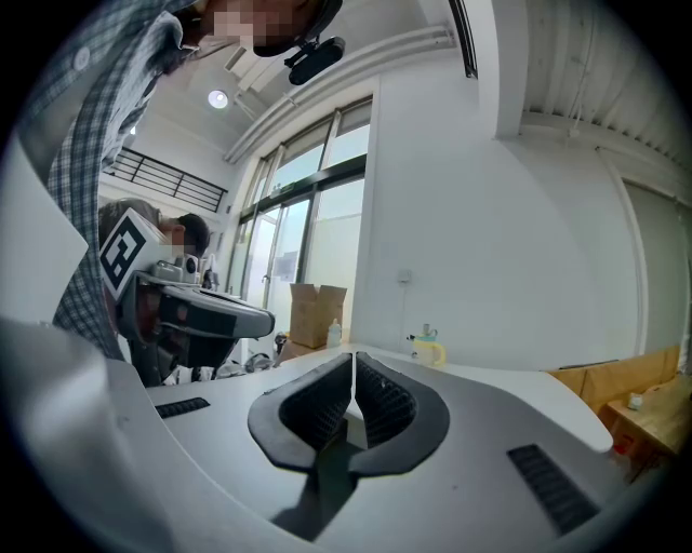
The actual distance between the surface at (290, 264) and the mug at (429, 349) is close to 2.0 metres.
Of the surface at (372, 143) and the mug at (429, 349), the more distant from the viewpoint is the surface at (372, 143).
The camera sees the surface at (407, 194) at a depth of 1.1 metres.
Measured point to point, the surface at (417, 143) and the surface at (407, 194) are 0.6 metres apart.
